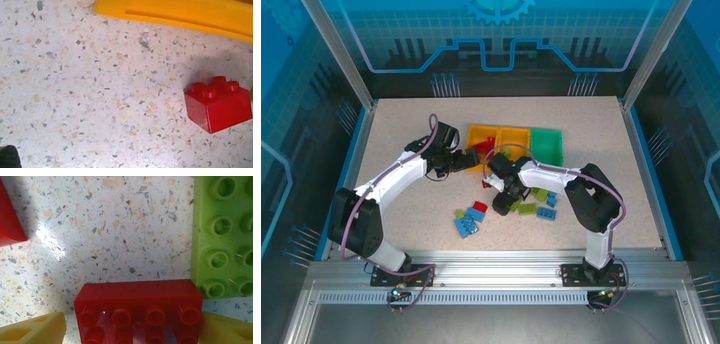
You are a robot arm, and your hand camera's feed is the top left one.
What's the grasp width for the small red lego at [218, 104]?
around 4.4 centimeters
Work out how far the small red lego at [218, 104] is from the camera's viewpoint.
around 20.3 centimeters
